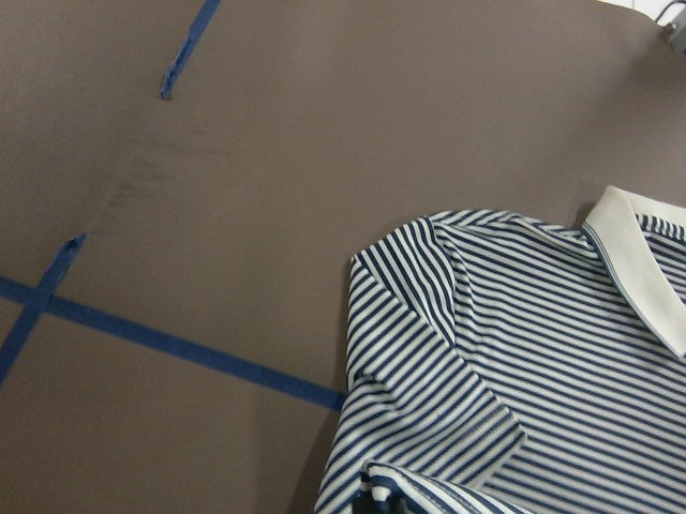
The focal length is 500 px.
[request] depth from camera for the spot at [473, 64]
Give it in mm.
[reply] About 391 millimetres from the camera.
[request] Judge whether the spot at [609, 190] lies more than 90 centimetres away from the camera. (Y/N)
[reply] N
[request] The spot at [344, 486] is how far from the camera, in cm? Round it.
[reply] The depth is 25 centimetres.
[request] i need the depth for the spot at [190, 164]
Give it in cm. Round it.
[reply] I'd say 31 centimetres.
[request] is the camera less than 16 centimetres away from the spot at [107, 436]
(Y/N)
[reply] N
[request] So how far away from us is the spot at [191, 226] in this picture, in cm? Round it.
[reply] Depth: 30 centimetres.
